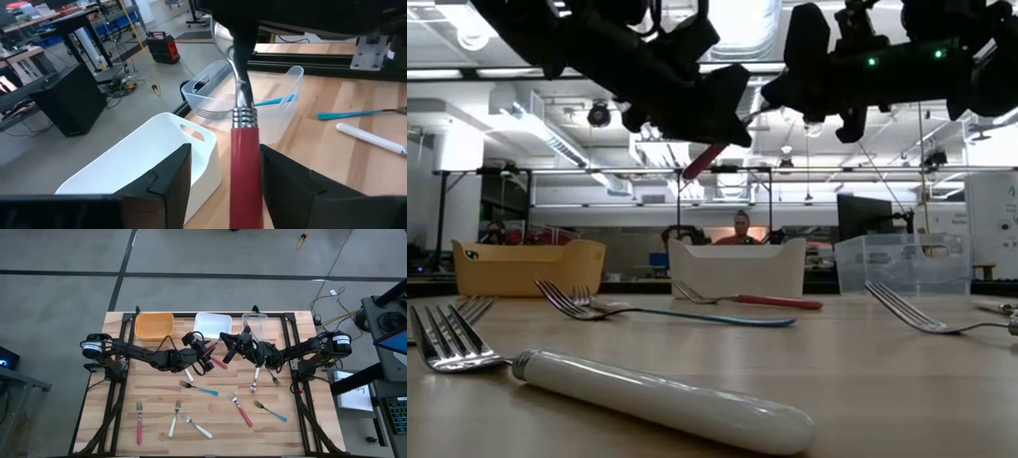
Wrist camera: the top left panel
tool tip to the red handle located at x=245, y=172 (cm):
2
